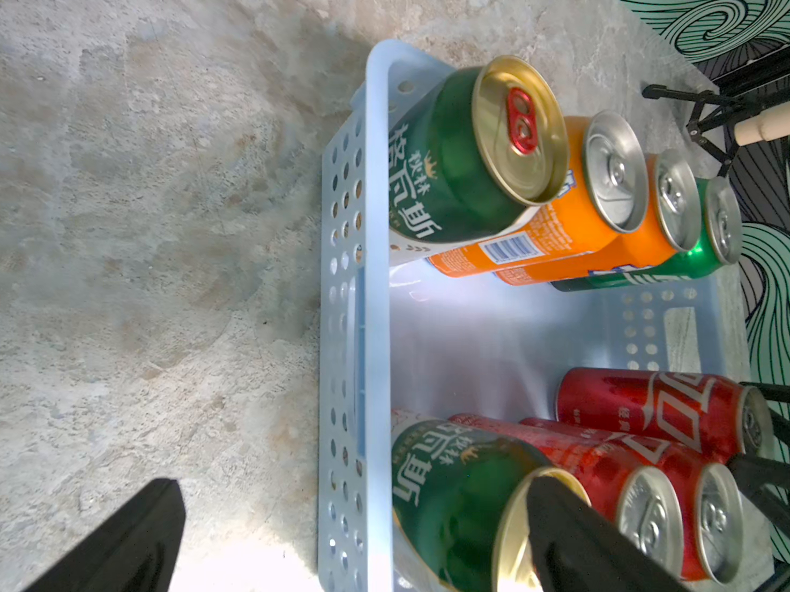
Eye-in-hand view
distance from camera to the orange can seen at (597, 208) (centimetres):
15.8
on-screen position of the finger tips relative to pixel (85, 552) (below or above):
above
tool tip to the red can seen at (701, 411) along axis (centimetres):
10.8
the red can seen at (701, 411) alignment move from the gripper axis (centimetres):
right 22.0 / down 7.7
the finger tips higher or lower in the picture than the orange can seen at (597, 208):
lower
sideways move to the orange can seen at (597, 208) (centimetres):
right 10.8
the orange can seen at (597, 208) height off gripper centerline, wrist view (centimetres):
up 4.7
